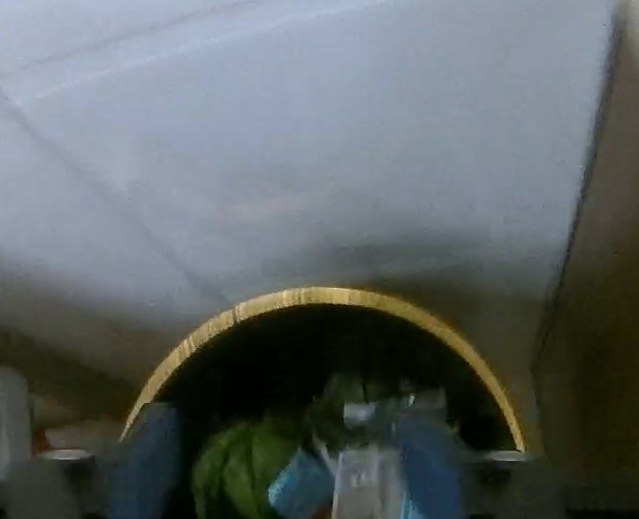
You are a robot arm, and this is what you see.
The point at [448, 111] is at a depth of 23.4 cm.
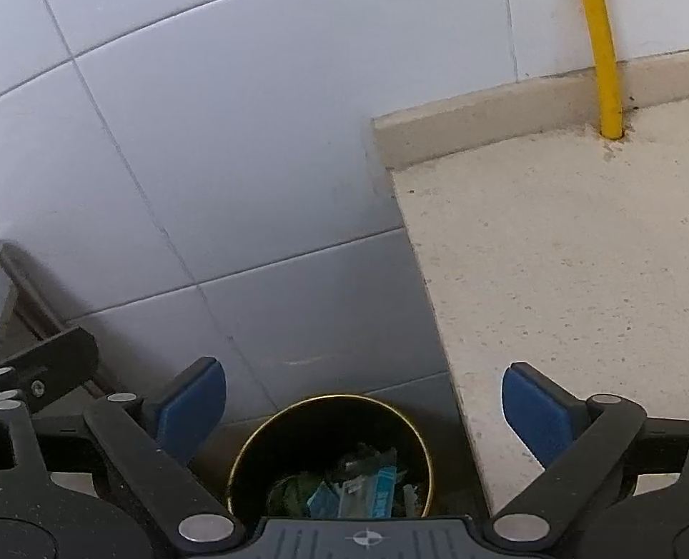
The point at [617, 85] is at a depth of 33.4 cm.
